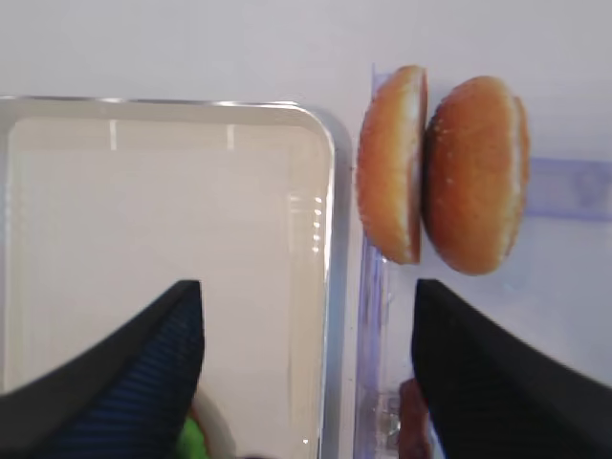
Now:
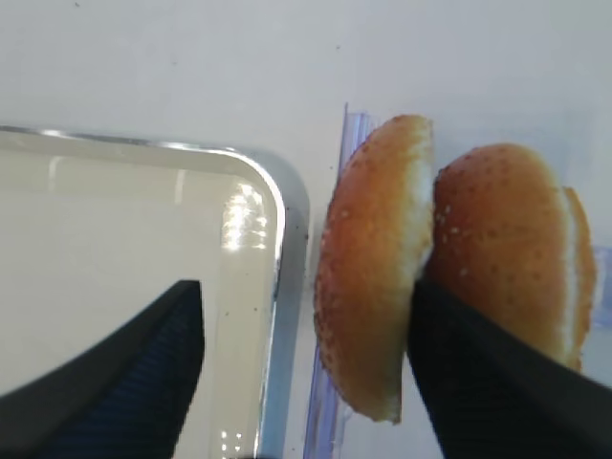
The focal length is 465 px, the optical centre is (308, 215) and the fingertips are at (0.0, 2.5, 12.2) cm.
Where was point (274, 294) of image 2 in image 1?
[330, 209]
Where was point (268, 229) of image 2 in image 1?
[323, 165]
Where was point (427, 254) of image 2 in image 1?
[416, 147]
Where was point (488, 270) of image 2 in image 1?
[463, 149]
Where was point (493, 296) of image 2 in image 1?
[467, 164]
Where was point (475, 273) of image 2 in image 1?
[456, 154]
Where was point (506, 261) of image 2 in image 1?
[473, 142]
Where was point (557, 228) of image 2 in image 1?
[504, 118]
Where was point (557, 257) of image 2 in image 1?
[504, 135]
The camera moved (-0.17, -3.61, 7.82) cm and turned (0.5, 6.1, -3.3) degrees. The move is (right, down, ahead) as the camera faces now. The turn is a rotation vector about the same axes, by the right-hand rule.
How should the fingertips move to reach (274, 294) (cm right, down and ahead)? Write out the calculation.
Same point in image 1: (330, 209)
Lens distortion: small
Corrected for the turn = (330, 209) rotated by (-0.5, -6.1, 3.3) degrees = (281, 213)
Shift in y = 213 - 294 = -81 px
Pixels from centre = 213 - 215 = -2 px
Depth = (focal length · move down - pixels from centre · move ahead) / shift = (465 · (-3.61) - (-2) · 7.82) / (-81) = (-1678.65 - (-15.64)) / (-81) = -1663.01 / (-81) = 20.5 cm
Right of the camera = (x - centre x) · depth / focal length = (274 - 308) · 20.5 / 465 = -1.5 cm
Down from the camera = (y - centre y) · depth / focal length = (294 - 215) · 20.5 / 465 = 3.5 cm
From the fingertips = (right, down, depth) - fingertips = (-1.5, 3.5, 20.5) - (0.0, 2.5, 12.2) = (-1.5, 1.0, 8.3) cm
Between the fingers? no
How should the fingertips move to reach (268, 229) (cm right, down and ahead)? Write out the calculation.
Same point in image 1: (323, 165)
Lens distortion: small
Corrected for the turn = (323, 165) rotated by (-0.5, -6.1, 3.3) degrees = (276, 169)
Shift in y = 169 - 229 = -60 px
Pixels from centre = 169 - 215 = -46 px
Depth = (focal length · move down - pixels from centre · move ahead) / shift = (465 · (-3.61) - (-46) · 7.82) / (-60) = (-1678.65 - (-359.72)) / (-60) = -1318.93 / (-60) = 22.0 cm
Right of the camera = (x - centre x) · depth / focal length = (268 - 308) · 22.0 / 465 = -1.9 cm
Down from the camera = (y - centre y) · depth / focal length = (229 - 215) · 22.0 / 465 = 0.7 cm
From the fingertips = (right, down, depth) - fingertips = (-1.9, 0.7, 22.0) - (0.0, 2.5, 12.2) = (-1.9, -1.8, 9.8) cm
Between the fingers? no
